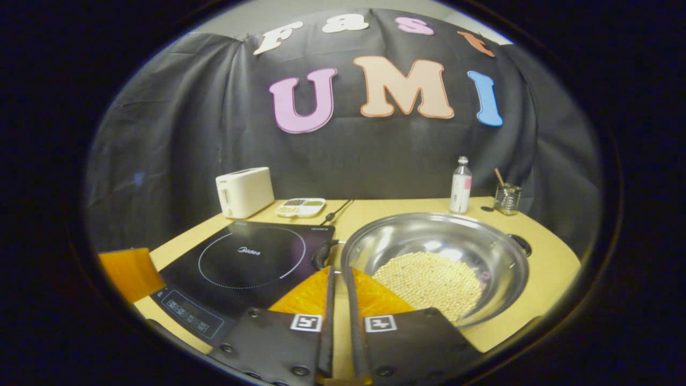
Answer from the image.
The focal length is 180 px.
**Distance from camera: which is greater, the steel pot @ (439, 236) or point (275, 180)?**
Point (275, 180).

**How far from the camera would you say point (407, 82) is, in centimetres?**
About 46.8cm.

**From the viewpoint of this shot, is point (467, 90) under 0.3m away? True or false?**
False.

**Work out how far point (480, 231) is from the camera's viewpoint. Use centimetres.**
About 23.2cm.

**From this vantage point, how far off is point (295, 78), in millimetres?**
About 519mm.

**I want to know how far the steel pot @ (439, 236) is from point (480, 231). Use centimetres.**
About 8.4cm.

